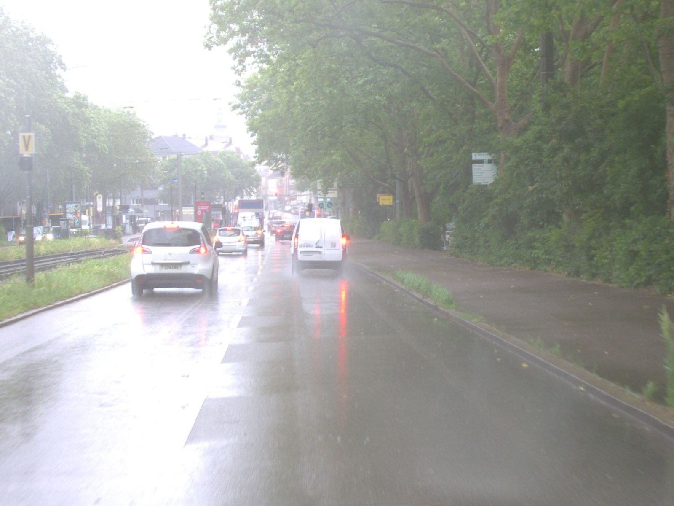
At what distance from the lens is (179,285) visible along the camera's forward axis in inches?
1239

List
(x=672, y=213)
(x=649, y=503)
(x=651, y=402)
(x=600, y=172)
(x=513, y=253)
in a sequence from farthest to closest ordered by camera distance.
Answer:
(x=513, y=253)
(x=600, y=172)
(x=672, y=213)
(x=651, y=402)
(x=649, y=503)

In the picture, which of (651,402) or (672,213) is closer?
(651,402)

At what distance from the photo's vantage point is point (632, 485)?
871cm

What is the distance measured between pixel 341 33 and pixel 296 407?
42.7m

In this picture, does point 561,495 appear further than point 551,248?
No

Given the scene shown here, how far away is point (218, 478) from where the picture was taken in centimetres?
885

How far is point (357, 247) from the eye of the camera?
1761 inches

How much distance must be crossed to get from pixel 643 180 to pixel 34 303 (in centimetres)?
1251

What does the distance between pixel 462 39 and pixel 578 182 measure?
22567 mm

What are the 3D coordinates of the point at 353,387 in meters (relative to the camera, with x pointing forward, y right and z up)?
(13.85, 0.16, -1.28)

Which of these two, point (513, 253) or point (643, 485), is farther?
point (513, 253)

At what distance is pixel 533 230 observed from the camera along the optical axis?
4490cm

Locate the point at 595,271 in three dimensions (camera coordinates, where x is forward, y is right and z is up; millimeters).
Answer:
(34487, 6160, -448)

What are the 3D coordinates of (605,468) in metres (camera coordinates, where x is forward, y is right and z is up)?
(9.39, 1.75, -1.39)

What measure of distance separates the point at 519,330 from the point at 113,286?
16.1 meters

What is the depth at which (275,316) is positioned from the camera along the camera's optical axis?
24.2 m

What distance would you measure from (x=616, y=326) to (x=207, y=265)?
12942 mm

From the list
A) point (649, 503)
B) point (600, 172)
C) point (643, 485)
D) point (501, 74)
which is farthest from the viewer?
point (501, 74)

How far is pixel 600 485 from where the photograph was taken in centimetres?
873

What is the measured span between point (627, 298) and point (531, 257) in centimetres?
1563

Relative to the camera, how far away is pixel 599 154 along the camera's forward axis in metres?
36.3

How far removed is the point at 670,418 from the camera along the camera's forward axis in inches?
446
